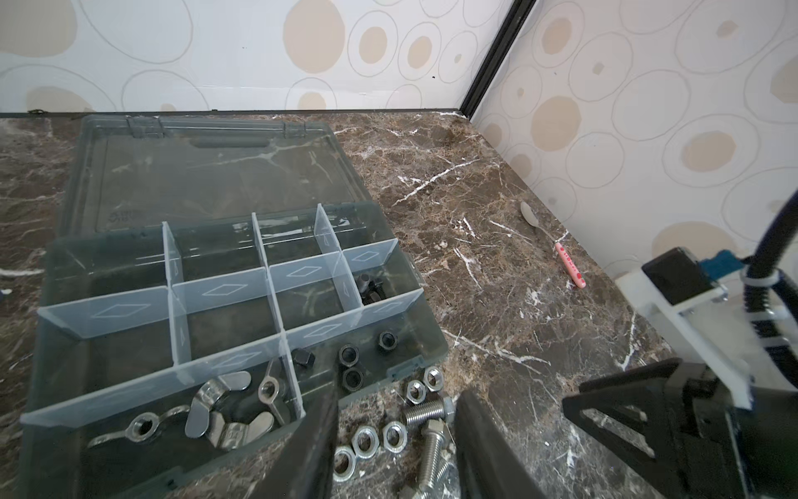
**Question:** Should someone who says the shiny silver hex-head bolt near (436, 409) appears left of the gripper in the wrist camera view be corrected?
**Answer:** yes

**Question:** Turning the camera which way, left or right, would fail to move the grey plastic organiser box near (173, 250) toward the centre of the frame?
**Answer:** right

